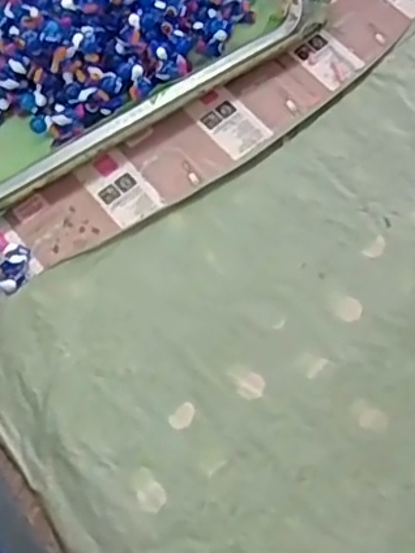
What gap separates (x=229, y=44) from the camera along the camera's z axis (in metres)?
0.567

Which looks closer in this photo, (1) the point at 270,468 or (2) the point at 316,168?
(1) the point at 270,468

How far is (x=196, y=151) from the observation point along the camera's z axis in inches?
21.54

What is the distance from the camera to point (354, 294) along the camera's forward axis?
0.495m

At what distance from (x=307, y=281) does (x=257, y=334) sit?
1.97 inches

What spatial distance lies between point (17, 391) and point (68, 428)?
43 millimetres

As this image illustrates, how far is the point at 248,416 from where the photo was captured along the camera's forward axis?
0.473m

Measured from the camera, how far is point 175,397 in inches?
18.98

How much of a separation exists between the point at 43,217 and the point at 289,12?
24.2 centimetres

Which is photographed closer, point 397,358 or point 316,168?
point 397,358

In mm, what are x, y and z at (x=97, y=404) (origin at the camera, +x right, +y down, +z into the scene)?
(-69, 80, 486)

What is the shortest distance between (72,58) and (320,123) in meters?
0.187

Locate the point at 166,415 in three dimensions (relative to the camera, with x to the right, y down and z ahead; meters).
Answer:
(-0.025, 0.086, 0.479)

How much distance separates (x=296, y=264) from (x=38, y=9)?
0.271 meters

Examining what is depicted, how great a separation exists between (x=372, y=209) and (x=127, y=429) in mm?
221

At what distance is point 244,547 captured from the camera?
1.464 ft

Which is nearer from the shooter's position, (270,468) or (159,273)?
(270,468)

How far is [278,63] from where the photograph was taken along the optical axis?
56.7 centimetres

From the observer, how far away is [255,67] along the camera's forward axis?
0.561 m

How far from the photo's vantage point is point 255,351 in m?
0.488

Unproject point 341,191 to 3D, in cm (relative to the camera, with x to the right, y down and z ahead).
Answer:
(9.6, -6.1, 52.1)
